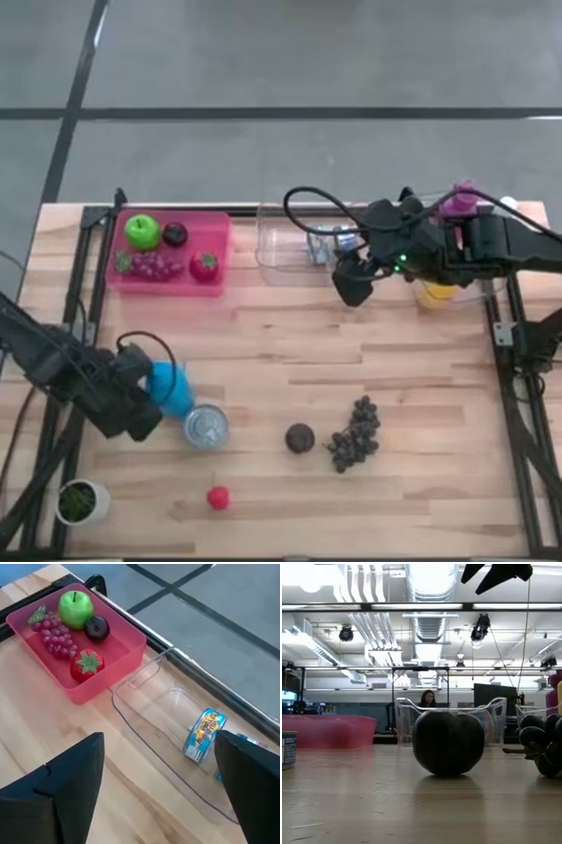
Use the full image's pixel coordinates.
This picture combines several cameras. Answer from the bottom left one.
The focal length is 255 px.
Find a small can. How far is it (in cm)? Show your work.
Location: (205, 732)
Opposite edges: (189, 759), (216, 710)
Size in pixels = √((216 − 189)² + (759 − 710)²) = 56 px
Real size ≈ 8.3 cm
Distance = focal length × real size / size in pixels = 255 × 8.3 / 56 = 37.8 cm
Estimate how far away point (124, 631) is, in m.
0.538
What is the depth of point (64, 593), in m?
0.554
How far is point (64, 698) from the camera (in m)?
0.496
